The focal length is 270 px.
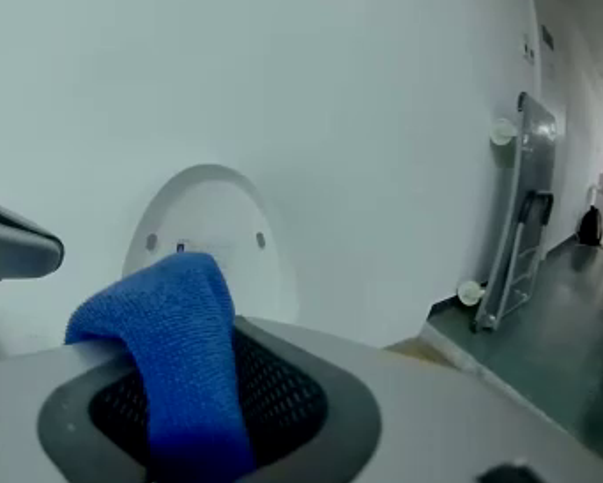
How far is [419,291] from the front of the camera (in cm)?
130.9

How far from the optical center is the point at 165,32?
0.43 meters

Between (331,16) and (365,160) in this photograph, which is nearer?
(331,16)

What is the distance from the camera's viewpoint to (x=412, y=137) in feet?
3.07

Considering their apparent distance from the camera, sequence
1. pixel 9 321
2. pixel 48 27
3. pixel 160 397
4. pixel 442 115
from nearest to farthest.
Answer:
1. pixel 160 397
2. pixel 48 27
3. pixel 9 321
4. pixel 442 115

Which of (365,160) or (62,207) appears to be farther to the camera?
(365,160)

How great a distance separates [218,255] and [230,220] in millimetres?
94

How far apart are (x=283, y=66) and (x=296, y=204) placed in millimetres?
384

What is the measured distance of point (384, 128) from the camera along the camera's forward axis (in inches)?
33.54

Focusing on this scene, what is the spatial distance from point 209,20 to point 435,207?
3.567 ft

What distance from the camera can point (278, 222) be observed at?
0.69 m

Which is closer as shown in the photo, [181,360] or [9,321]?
[181,360]

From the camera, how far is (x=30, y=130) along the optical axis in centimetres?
35.0

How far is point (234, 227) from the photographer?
0.65 m

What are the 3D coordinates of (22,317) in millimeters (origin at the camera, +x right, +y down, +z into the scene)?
(-785, 281, 512)

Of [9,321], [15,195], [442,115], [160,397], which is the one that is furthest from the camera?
[442,115]

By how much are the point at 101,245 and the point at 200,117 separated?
40.9 centimetres

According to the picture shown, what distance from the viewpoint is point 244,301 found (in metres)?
0.70

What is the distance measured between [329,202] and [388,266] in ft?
1.40

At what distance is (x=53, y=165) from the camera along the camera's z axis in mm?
408

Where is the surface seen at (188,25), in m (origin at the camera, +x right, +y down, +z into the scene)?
(-0.229, -0.495, 0.447)

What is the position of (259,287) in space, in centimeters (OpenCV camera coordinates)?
(-10.7, 12.2, 70.8)

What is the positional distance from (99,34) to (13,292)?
2.467ft
